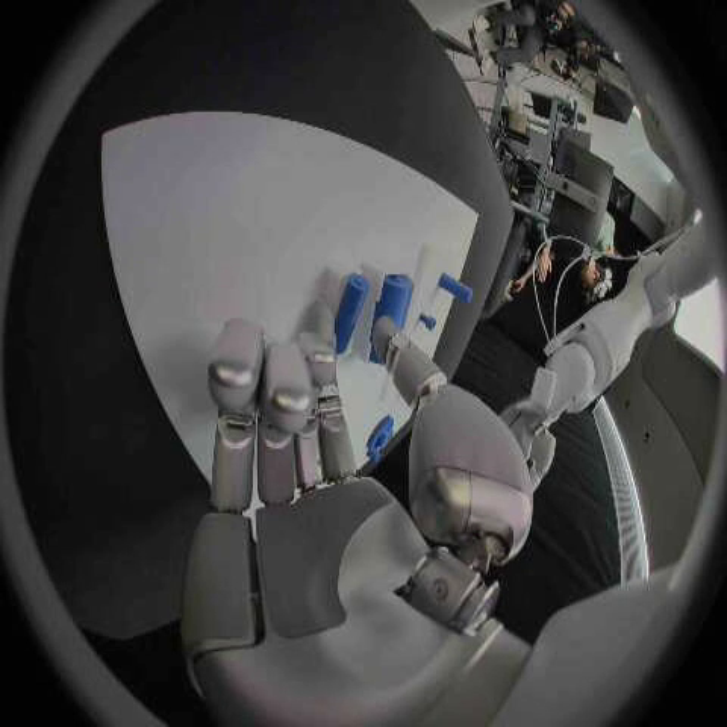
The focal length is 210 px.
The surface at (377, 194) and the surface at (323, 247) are 5 centimetres apart.
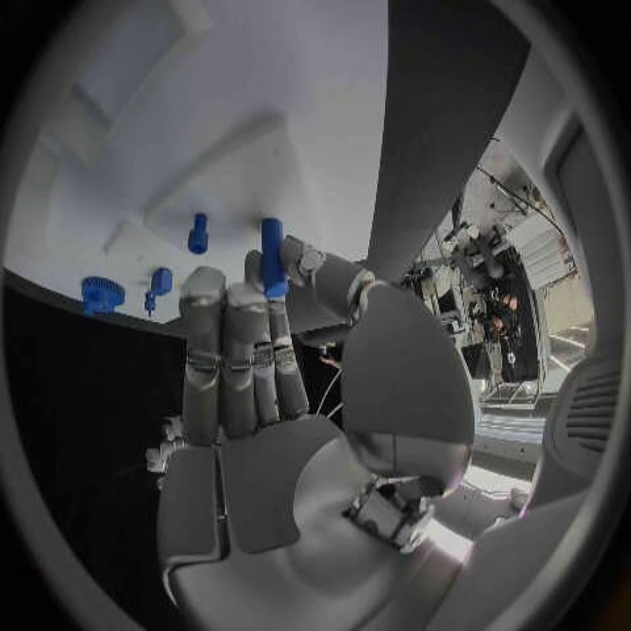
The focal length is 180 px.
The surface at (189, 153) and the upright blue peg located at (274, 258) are 7 centimetres apart.
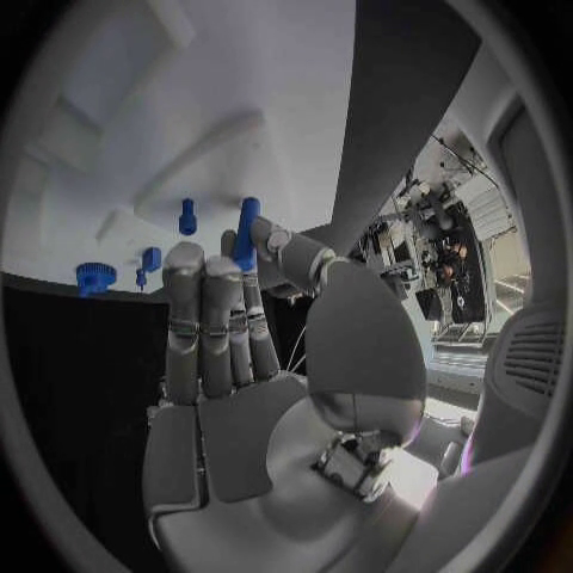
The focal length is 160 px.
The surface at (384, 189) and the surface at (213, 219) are 20 centimetres apart.
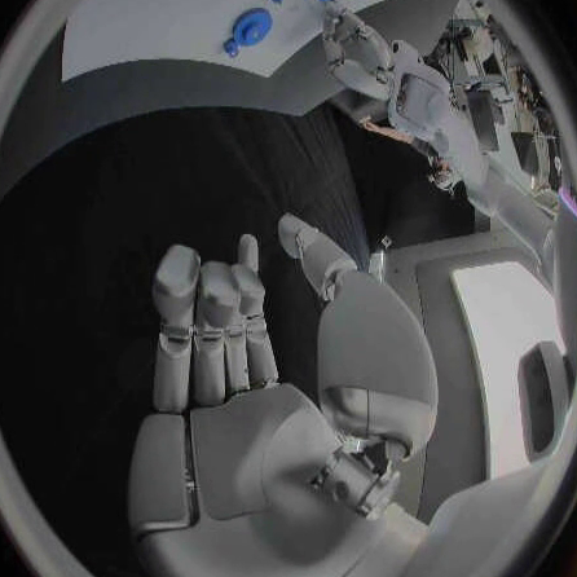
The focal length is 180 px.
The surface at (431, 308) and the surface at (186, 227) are 266 centimetres apart.
